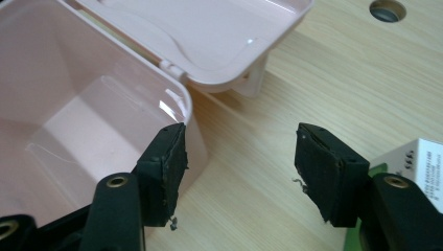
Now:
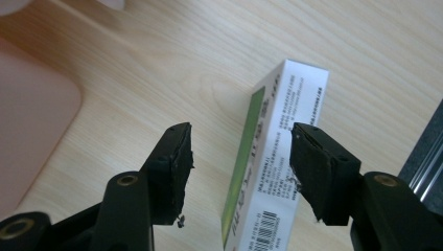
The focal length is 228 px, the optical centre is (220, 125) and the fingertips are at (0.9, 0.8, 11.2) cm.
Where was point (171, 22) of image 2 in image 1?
[283, 108]
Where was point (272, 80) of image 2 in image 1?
[400, 155]
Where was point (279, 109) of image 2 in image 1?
[421, 179]
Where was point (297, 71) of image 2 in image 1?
[432, 149]
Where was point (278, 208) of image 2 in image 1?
out of view
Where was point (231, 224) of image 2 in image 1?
out of view
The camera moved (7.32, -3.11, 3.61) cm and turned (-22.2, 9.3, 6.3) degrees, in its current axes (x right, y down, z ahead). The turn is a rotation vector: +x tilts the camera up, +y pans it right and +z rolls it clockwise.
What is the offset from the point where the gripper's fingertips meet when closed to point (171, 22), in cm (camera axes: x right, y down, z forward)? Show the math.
Match in image 1: (283, 108)
Lens distortion: small
Corrected for the turn = (283, 108) rotated by (22.2, -9.3, -6.3) degrees = (242, 8)
Shift in x = 242 − 171 = 71 px
Pixels from centre = 242 − 220 = 22 px
Depth = (focal length × move right − pixels from centre × move ahead) / shift = (228 × 7.32 − 22 × 3.61) / 71 = (1668.96 − 79.42) / 71 = 1589.54 / 71 = 22.4 cm
Right of the camera = (x − centre x) × depth / focal length = (171 − 220) × 22.4 / 228 = -4.8 cm
Down from the camera = (y − centre y) × depth / focal length = (22 − 125) × 22.4 / 228 = -10.1 cm
Offset = (right, down, depth) − fingertips = (-4.8, -10.1, 22.4) − (0.9, 0.8, 11.2) = (-5.7, -10.9, 11.2) cm
Would closing now pinch that exact spot? no
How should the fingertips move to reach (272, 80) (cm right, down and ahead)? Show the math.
Match in image 1: (400, 155)
Lens distortion: small
Corrected for the turn = (400, 155) rotated by (22.2, -9.3, -6.3) degrees = (349, 50)
Shift in x = 349 − 272 = 77 px
Pixels from centre = 349 − 220 = 129 px
Depth = (focal length × move right − pixels from centre × move ahead) / shift = (228 × 7.32 − 129 × 3.61) / 77 = (1668.96 − 465.69) / 77 = 1203.27 / 77 = 15.6 cm
Right of the camera = (x − centre x) × depth / focal length = (272 − 220) × 15.6 / 228 = 3.6 cm
Down from the camera = (y − centre y) × depth / focal length = (80 − 125) × 15.6 / 228 = -3.1 cm
Offset = (right, down, depth) − fingertips = (3.6, -3.1, 15.6) − (0.9, 0.8, 11.2) = (2.7, -3.9, 4.4) cm
Would closing now pinch that exact spot? no
